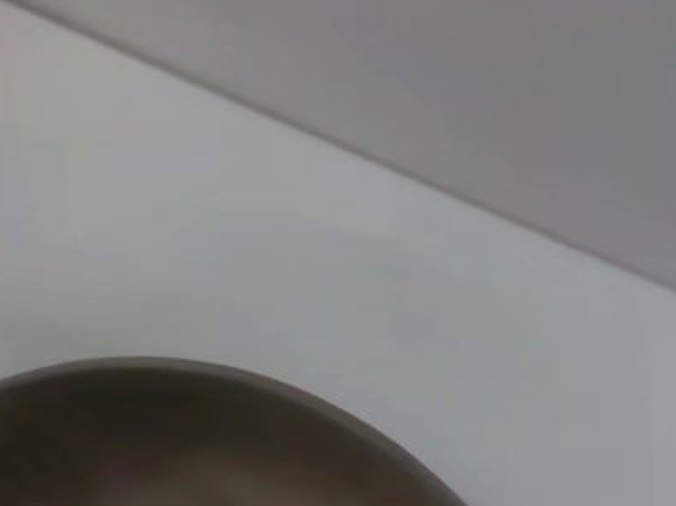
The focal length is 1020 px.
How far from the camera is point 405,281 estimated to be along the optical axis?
1.312 feet

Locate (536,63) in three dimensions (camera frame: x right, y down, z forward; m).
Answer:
(0.068, -0.065, 0.359)

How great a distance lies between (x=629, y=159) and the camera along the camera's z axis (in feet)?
1.22

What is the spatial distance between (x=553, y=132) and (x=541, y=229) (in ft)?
0.17

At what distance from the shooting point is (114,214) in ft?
1.34

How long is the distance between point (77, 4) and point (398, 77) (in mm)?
155

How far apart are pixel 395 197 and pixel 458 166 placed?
0.03 meters

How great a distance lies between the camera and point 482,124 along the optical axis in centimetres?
39.3

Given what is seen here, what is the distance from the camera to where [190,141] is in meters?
0.44

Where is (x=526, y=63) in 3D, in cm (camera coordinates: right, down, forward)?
(6.5, -6.5, 36.1)

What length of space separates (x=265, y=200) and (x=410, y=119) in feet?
0.22

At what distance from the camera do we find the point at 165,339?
14.67 inches

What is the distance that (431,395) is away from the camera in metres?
0.37

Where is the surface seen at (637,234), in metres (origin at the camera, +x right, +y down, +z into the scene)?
(0.115, -0.007, 0.397)

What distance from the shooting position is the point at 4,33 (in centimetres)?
46.8

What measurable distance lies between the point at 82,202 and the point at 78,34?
0.322 ft

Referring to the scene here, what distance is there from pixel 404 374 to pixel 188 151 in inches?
5.35

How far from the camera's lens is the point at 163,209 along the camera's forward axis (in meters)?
0.41
